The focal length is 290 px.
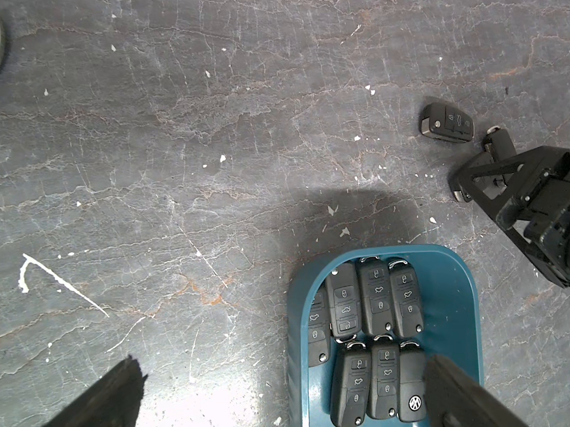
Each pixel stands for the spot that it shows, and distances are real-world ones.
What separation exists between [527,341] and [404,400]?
0.205m

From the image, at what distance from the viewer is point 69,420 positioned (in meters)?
0.068

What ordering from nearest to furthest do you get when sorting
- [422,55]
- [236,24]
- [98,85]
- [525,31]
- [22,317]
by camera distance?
1. [22,317]
2. [98,85]
3. [236,24]
4. [422,55]
5. [525,31]

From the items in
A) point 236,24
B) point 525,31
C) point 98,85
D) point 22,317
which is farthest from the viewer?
point 525,31

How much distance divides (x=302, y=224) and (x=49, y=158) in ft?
0.663

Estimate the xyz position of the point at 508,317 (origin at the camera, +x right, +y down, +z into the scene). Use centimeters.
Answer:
(26.9, 11.7, 35.5)

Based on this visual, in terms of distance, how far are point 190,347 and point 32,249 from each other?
5.20 inches

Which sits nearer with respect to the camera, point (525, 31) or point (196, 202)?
point (196, 202)

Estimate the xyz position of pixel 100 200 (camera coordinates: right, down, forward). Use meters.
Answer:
(-0.139, -0.009, 0.220)

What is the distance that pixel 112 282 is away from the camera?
220 mm

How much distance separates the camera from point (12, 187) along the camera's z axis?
20.3cm

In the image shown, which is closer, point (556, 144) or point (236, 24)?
point (236, 24)

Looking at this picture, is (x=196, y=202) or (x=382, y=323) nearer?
(x=196, y=202)

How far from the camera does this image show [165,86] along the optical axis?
23.9 cm

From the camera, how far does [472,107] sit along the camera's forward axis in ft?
1.161

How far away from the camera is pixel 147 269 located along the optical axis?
22.8 centimetres

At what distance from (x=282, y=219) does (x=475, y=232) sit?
23.8cm

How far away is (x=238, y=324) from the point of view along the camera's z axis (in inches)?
9.82

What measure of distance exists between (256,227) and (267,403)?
0.471 feet

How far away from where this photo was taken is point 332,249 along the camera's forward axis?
0.928 ft

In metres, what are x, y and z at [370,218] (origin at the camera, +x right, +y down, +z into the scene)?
(0.087, 0.005, 0.298)

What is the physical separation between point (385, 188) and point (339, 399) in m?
0.192

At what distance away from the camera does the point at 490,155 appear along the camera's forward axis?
344mm
